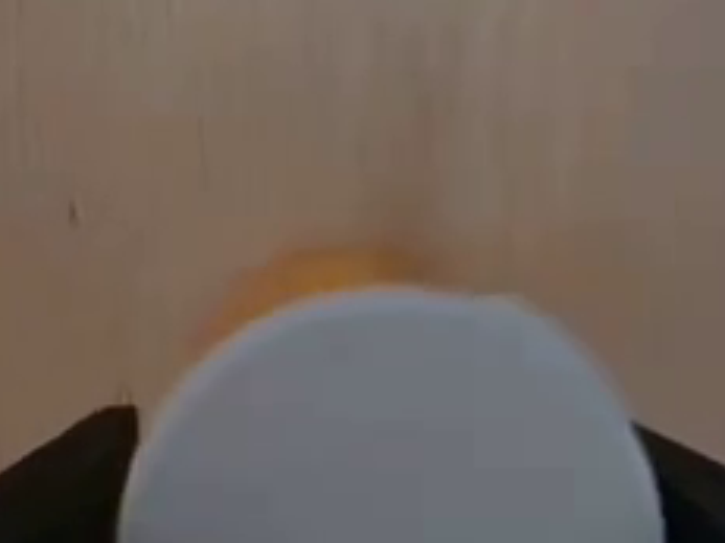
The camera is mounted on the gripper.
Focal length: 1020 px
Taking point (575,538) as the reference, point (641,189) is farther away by 6.6 cm.
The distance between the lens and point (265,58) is 14.1 cm.
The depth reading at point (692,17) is 14.8 cm.
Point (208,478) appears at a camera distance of 8.1 cm.
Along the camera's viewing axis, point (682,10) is 14.8 cm out.
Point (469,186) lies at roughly 14.7 cm from the camera.
